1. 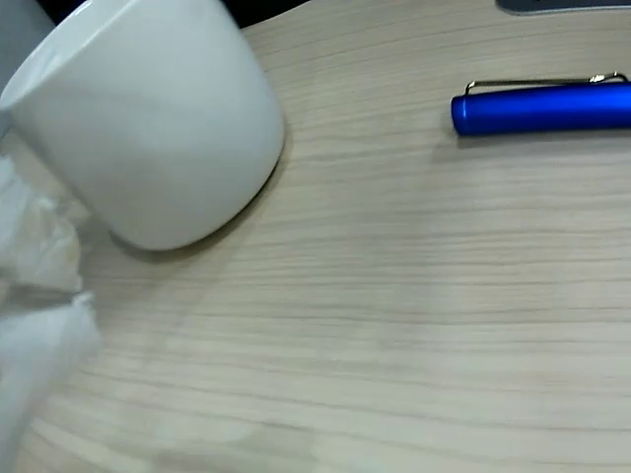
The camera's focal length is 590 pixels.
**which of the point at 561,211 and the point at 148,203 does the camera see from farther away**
The point at 148,203.

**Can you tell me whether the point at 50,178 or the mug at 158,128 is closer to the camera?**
The mug at 158,128.

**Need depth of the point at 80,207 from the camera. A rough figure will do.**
About 258 millimetres.

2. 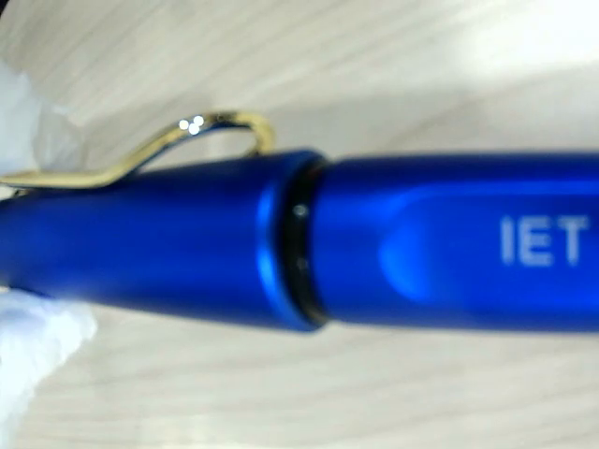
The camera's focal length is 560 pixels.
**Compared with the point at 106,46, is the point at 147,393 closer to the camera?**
Yes.

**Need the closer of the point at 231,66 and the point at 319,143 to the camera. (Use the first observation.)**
The point at 231,66.

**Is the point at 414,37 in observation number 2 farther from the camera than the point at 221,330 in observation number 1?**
No.

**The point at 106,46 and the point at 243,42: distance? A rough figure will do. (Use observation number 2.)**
About 43 millimetres.

